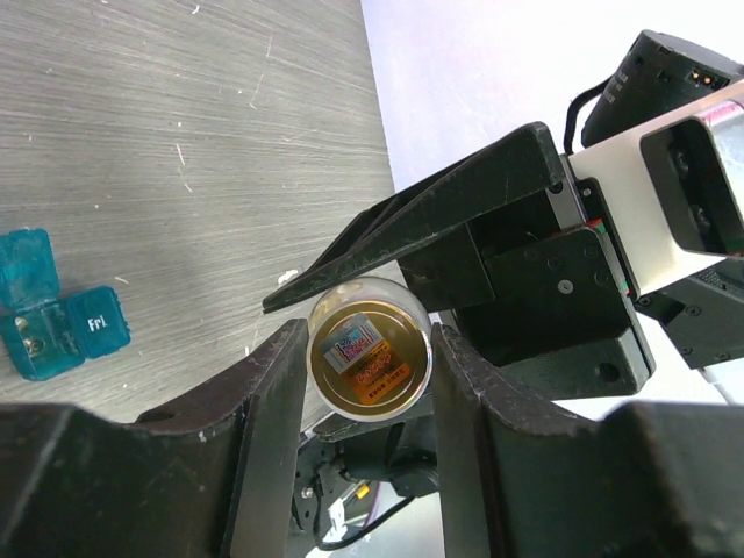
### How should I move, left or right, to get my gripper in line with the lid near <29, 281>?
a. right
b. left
b

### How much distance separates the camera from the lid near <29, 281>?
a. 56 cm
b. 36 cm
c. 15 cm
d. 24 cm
d

